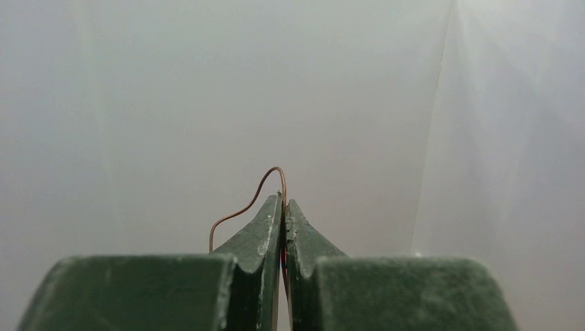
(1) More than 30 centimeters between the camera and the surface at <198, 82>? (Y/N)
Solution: Y
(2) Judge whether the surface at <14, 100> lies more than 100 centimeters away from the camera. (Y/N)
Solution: N
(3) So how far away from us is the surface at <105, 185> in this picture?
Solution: Depth: 58.5 centimeters.
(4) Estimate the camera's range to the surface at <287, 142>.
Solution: About 69.9 centimeters from the camera.
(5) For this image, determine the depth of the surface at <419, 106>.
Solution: About 79.9 centimeters from the camera.
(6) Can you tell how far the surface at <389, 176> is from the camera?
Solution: It's 83.1 centimeters away.
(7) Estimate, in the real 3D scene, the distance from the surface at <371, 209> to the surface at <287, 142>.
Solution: roughly 33.4 centimeters
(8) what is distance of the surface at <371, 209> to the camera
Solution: It's 84.8 centimeters away.
